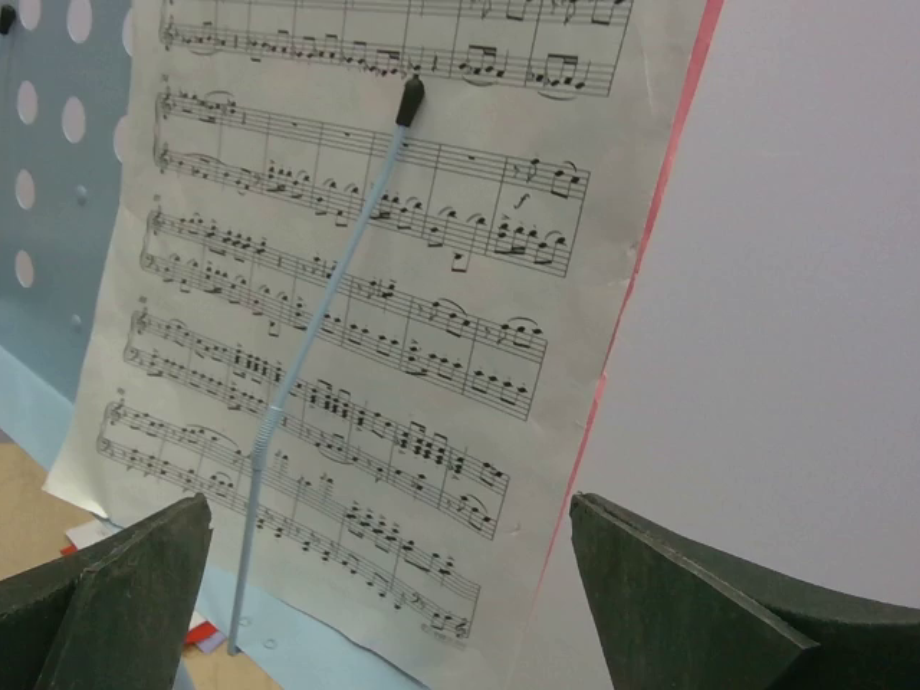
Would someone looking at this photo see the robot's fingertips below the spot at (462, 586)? No.
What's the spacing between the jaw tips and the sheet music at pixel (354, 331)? 2.9 inches.
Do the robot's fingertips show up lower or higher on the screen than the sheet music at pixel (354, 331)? Lower.
